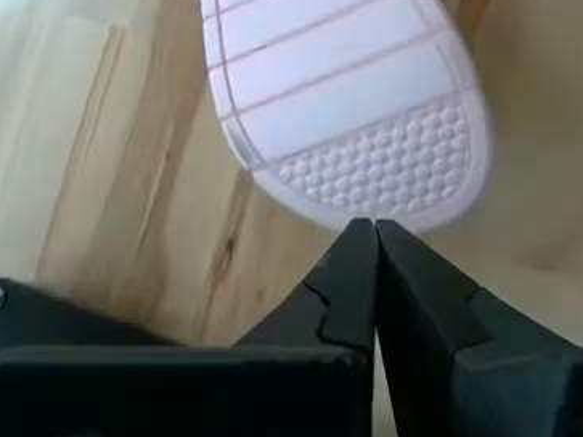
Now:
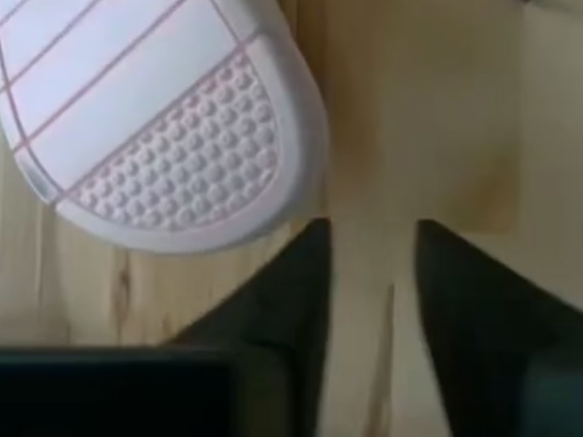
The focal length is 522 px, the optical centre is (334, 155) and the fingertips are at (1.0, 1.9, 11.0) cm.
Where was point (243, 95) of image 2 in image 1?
[449, 127]
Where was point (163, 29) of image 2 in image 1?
[389, 60]
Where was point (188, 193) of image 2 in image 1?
[380, 189]
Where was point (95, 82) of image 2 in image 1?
[316, 83]
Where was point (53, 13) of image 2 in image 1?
[281, 17]
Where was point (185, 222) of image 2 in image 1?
[369, 211]
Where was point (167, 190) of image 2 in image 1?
[362, 182]
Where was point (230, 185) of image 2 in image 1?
[417, 191]
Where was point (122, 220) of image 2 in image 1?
[313, 197]
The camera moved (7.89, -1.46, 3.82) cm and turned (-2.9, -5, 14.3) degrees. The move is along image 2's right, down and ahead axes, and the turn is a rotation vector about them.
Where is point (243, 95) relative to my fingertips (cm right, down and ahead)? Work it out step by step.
In image 1: (449, 127)
Lens distortion: small
Without the rotation = (449, 127) rotated by (2.9, 5, -14.3) degrees = (484, 66)
Disparity in x = 484 - 243 = 241 px
Pixels from centre = 484 - 334 = 150 px
Depth = (focal length * move right - pixels from centre * move ahead) / disparity = (522 * 7.89 - 150 * 3.82) / 241 = (4118.58 - 573) / 241 = 3545.58 / 241 = 14.7 cm
Right of the camera = (x - centre x) * depth / focal length = (243 - 334) * 14.7 / 522 = -2.6 cm
Down from the camera = (y - centre y) * depth / focal length = (95 - 155) * 14.7 / 522 = -1.7 cm
From the fingertips = (right, down, depth) - fingertips = (-2.6, -1.7, 14.7) - (1.0, 1.9, 11.0) = (-3.6, -3.6, 3.7) cm
Between the fingers? no
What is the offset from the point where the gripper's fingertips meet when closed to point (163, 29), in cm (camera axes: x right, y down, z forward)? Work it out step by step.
In image 1: (389, 60)
Lens distortion: small
Without the rotation = (389, 60) rotated by (2.9, 5, -14.3) degrees = (407, 15)
Disparity in x = 407 - 163 = 244 px
Pixels from centre = 407 - 334 = 73 px
Depth = (focal length * move right - pixels from centre * move ahead) / disparity = (522 * 7.89 - 73 * 3.82) / 244 = (4118.58 - 278.86) / 244 = 3839.72 / 244 = 15.7 cm
Right of the camera = (x - centre x) * depth / focal length = (163 - 334) * 15.7 / 522 = -5.1 cm
Down from the camera = (y - centre y) * depth / focal length = (29 - 155) * 15.7 / 522 = -3.8 cm
From the fingertips = (right, down, depth) - fingertips = (-5.1, -3.8, 15.7) - (1.0, 1.9, 11.0) = (-6.1, -5.7, 4.7) cm
Between the fingers? no
